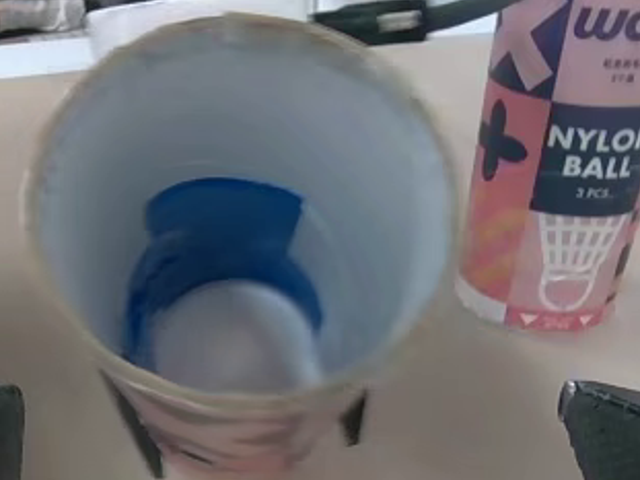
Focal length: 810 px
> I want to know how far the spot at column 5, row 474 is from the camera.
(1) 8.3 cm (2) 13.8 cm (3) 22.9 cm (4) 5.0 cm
(1) 8.3 cm
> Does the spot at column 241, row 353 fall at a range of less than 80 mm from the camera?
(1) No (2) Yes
(1) No
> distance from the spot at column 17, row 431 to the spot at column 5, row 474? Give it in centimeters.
0.7 cm
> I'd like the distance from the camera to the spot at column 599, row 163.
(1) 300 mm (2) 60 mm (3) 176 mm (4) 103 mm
(1) 300 mm
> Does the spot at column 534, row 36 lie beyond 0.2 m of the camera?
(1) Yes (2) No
(1) Yes
